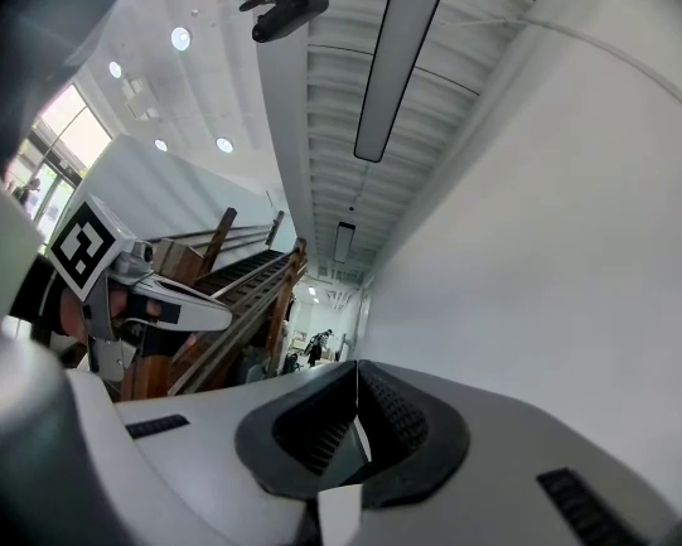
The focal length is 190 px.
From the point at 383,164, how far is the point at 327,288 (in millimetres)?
2888

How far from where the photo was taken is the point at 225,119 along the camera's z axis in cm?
170.7

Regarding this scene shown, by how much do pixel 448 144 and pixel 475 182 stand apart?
2.134 feet

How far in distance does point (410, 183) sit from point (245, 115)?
1990mm

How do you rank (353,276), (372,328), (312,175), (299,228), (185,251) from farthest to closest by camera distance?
(353,276) → (299,228) → (372,328) → (312,175) → (185,251)

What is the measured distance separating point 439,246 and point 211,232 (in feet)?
10.68

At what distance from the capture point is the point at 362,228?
262.6 centimetres

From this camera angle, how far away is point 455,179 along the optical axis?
3.172 ft

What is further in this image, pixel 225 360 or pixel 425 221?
pixel 225 360

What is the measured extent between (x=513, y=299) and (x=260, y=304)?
2.20 metres

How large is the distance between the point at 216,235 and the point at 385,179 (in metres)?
2.78

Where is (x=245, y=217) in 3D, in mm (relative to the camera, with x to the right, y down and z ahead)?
(-1972, -1121, 3620)

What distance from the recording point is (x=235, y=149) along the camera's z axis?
7.207 ft

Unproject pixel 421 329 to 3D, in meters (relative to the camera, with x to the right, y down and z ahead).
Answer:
(0.480, 0.344, 1.049)

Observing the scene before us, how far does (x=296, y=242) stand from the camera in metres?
2.90

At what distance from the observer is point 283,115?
106.9 cm

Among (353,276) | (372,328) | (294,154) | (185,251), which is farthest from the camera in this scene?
(353,276)

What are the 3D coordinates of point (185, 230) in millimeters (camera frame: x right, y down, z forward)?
(-2216, -594, 2288)

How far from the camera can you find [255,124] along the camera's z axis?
1.78m

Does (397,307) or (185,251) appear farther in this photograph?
(397,307)

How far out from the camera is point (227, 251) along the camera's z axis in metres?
3.32

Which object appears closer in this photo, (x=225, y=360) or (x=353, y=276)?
(x=225, y=360)

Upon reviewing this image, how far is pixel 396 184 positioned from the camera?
1699mm
